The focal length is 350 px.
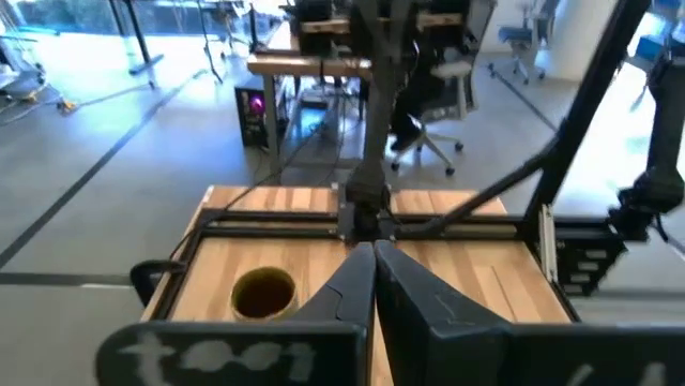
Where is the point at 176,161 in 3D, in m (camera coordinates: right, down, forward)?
(-1.339, -0.281, 2.741)

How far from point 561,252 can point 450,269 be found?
0.295m

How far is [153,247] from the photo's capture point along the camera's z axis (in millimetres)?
2012

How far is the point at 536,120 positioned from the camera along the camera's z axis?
351.3cm

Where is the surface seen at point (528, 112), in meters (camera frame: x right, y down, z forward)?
(1.959, -0.904, 3.679)

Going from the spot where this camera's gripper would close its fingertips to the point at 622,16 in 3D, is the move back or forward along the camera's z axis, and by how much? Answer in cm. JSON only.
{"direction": "forward", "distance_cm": 37.8}

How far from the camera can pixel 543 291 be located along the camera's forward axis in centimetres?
68.2

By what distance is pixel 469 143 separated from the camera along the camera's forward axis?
3088 mm

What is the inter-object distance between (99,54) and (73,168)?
2.967m

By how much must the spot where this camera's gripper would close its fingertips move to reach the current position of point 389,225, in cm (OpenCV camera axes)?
(9.0, 4.6, 67.4)

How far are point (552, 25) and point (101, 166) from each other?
201.70 inches

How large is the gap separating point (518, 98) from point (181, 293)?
426.0 cm

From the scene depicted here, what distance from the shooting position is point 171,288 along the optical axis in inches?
25.71

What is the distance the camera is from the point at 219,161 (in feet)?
9.049

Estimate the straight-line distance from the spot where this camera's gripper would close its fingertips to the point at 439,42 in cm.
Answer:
35.6

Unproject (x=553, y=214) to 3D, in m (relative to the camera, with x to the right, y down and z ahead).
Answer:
(0.469, 0.041, 0.772)

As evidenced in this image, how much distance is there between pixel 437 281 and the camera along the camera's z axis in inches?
2.99

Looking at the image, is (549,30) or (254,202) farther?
(549,30)

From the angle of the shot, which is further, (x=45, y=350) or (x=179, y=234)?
(x=179, y=234)

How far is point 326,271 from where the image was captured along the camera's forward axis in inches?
27.87

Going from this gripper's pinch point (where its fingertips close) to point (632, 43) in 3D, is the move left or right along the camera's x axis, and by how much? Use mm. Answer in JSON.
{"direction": "right", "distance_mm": 418}

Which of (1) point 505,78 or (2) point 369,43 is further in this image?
(1) point 505,78

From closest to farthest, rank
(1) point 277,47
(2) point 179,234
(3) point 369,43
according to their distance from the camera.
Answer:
(3) point 369,43 < (1) point 277,47 < (2) point 179,234

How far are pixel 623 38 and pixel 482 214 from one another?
1.450 ft

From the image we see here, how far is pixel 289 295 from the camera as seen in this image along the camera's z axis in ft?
1.876

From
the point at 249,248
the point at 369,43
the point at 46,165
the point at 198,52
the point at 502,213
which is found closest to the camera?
the point at 369,43

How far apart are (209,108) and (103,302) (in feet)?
7.609
